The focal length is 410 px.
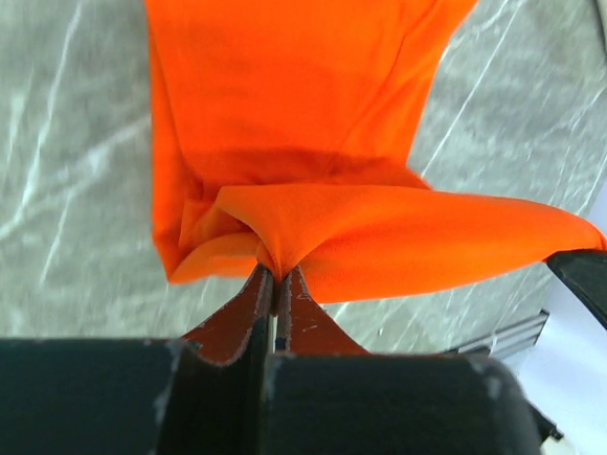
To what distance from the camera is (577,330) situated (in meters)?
0.71

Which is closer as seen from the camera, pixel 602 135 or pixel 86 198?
pixel 86 198

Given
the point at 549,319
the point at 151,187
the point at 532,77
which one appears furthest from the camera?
the point at 549,319

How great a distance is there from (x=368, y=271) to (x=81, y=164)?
0.529 ft

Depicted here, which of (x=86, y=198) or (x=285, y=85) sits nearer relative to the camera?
(x=86, y=198)

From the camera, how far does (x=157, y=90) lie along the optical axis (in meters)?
0.22

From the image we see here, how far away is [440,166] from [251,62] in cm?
22.4

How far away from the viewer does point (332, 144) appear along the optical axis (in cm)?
28.9

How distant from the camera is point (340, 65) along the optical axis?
0.867ft

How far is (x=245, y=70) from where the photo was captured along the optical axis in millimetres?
234

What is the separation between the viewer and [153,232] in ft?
0.82

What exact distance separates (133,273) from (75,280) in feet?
0.11

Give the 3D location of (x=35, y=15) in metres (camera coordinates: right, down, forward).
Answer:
(-0.120, -0.095, 0.179)

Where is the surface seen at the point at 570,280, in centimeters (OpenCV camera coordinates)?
(14.5, 2.9, 22.2)

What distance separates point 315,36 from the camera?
0.24 m

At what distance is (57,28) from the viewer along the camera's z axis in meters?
0.18

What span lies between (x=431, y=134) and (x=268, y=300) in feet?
0.98
